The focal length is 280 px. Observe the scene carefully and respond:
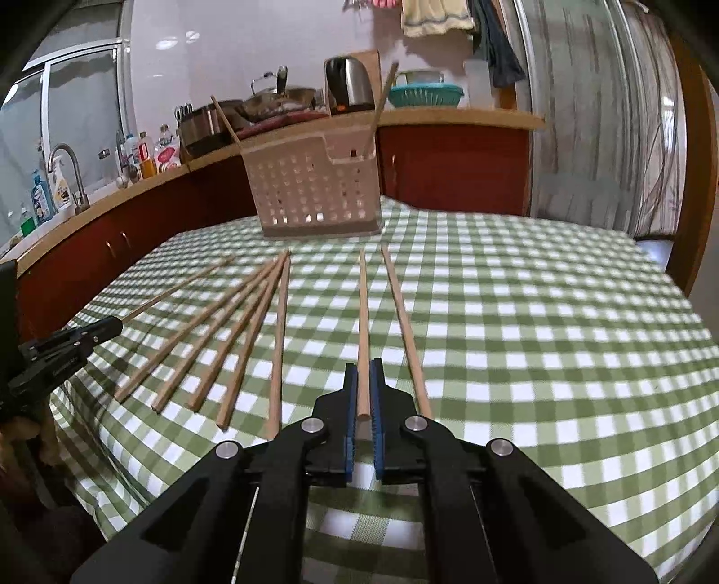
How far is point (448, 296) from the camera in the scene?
0.233 m

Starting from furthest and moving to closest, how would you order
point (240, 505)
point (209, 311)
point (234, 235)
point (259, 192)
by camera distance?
point (234, 235) > point (259, 192) > point (209, 311) > point (240, 505)

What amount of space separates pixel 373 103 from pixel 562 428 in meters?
0.944

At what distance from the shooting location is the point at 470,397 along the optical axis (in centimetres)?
14.7

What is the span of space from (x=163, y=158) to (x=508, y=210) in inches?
54.57

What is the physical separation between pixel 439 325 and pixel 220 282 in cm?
26.5

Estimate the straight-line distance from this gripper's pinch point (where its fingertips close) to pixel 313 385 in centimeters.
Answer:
5.5

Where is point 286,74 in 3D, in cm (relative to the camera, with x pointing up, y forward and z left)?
(67.2, 58.0, 22.1)

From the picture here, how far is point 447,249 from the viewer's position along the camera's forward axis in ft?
1.005

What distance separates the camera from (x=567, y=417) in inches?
4.65

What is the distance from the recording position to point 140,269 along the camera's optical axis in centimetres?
43.6

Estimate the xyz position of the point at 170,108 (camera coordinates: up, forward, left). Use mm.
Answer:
(1163, 1025, 1140)

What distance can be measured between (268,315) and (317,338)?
0.062 meters

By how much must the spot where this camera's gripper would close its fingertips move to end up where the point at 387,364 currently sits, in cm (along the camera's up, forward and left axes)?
(-0.4, 5.0, -1.6)

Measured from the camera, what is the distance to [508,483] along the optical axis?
0.052m

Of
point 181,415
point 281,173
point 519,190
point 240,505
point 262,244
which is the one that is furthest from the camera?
point 519,190

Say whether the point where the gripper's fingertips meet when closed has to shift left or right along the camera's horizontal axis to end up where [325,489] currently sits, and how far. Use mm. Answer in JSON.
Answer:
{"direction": "left", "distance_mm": 19}

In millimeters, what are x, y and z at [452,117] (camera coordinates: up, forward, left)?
(420, 498, -206)

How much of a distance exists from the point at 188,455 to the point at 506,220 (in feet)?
1.523

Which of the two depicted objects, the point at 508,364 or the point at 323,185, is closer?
the point at 508,364

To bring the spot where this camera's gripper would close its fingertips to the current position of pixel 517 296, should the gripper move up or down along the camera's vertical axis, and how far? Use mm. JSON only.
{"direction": "up", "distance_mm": 42}

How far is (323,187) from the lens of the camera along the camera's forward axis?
1.077 feet

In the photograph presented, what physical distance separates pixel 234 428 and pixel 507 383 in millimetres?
173

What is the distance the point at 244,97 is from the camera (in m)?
1.090

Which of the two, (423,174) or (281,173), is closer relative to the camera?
(281,173)

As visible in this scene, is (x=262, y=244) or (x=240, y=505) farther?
(x=262, y=244)

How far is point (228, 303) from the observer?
0.269m
